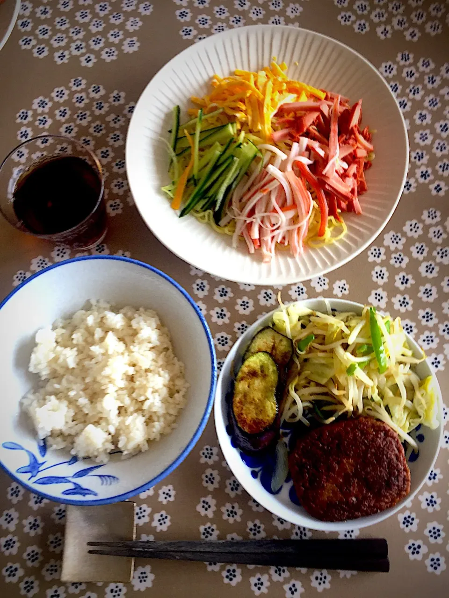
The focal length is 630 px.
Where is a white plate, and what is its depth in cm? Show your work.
Pixel: (310, 70)
Opposite edges: (128, 175), (401, 118)
Size in the image = sqrt((401 - 128)^2 + (175 - 118)^2) = 279 px
Real size ≈ 22.8 cm
Depth = focal length * real size / size in the image = 630 * 22.8 / 279 = 51.5 cm
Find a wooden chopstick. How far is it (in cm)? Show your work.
Pixel: (262, 552)
Opposite edges: (90, 550), (387, 555)
Size in the image = sqrt((387 - 90)^2 + (555 - 550)^2) = 297 px
Real size ≈ 21.6 cm
Depth = focal length * real size / size in the image = 630 * 21.6 / 297 = 45.8 cm
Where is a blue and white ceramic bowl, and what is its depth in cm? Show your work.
Pixel: (264, 465)
Opposite edges: (214, 412), (428, 473)
Size in the image = sqrt((428 - 214)^2 + (473 - 412)^2) = 223 px
Real size ≈ 16.6 cm
Depth = focal length * real size / size in the image = 630 * 16.6 / 223 = 46.9 cm
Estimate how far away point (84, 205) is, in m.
0.488
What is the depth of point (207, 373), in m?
0.429
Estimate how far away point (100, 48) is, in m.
0.574
